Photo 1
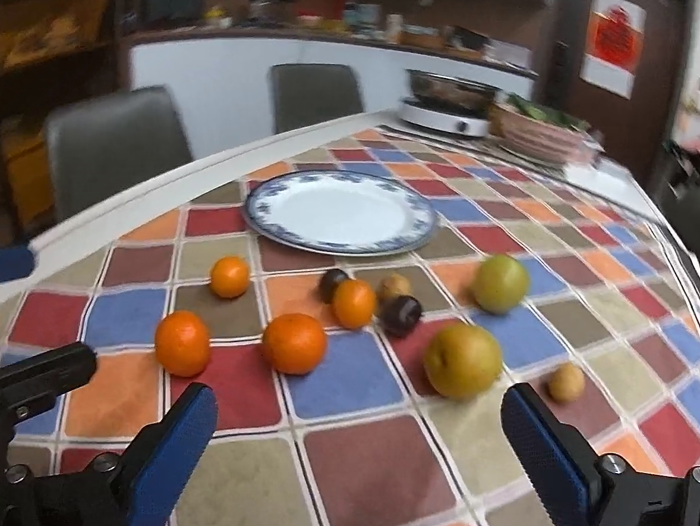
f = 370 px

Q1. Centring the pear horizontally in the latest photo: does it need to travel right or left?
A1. left

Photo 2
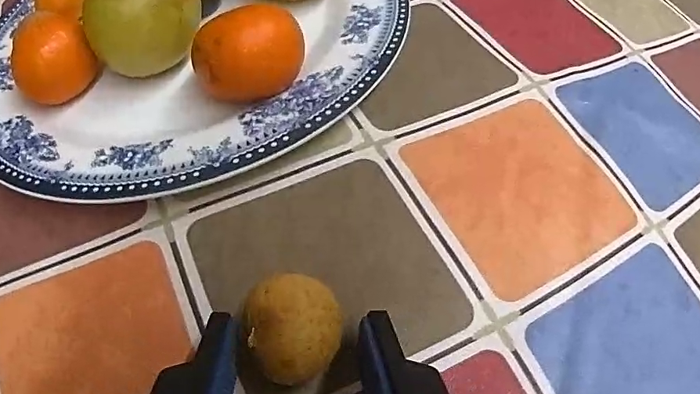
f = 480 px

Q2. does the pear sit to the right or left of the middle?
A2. left

